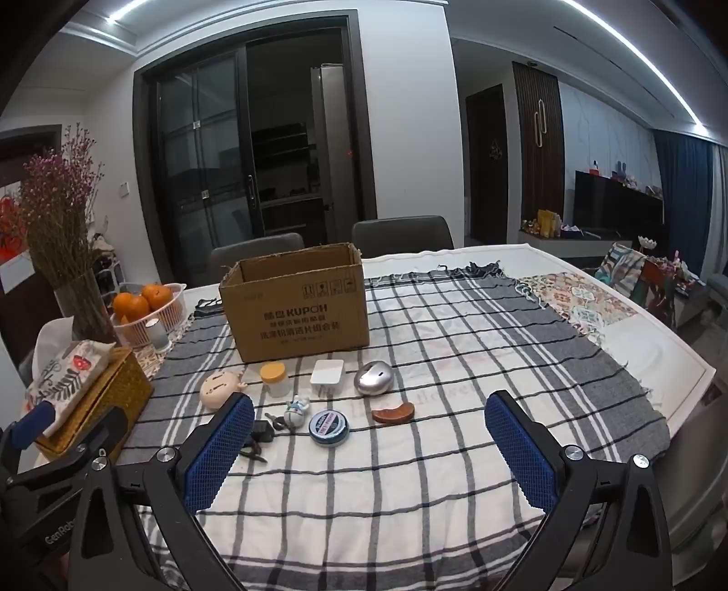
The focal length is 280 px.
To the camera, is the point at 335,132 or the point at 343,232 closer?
the point at 335,132

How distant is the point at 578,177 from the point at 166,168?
3.889 meters

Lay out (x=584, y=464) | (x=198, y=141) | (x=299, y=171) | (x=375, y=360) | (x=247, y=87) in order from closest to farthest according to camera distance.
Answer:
1. (x=584, y=464)
2. (x=375, y=360)
3. (x=247, y=87)
4. (x=198, y=141)
5. (x=299, y=171)

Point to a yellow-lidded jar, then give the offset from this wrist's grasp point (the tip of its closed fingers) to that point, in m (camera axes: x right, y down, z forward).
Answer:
(274, 378), offset (-0.134, 0.056, 0.245)

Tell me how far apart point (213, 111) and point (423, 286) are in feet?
5.711

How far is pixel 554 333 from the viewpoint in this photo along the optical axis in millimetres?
456

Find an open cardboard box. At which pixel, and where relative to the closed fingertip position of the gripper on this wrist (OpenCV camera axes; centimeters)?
(298, 307), offset (-10.8, -4.6, 29.3)

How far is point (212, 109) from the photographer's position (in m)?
1.220

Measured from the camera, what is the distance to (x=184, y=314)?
65.8 centimetres

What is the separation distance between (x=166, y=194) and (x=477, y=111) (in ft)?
11.788

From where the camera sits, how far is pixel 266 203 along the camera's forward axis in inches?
125.37

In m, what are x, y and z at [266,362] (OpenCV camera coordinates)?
(-0.177, 0.085, 0.464)

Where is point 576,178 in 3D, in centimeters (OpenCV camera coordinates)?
(235.8, -152.8, 224.8)

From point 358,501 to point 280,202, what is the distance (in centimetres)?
355.5

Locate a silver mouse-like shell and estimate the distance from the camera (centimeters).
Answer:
(373, 377), 37.7 centimeters

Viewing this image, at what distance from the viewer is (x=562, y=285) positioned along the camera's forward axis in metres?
0.635

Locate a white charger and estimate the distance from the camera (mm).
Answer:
[326,376], 395 mm

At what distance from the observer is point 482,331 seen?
0.491 meters

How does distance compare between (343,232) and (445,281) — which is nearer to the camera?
(445,281)

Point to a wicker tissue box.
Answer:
(91, 400)

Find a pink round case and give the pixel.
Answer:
[219,389]

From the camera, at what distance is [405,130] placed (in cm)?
141.3

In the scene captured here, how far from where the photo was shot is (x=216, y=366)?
1.514 feet
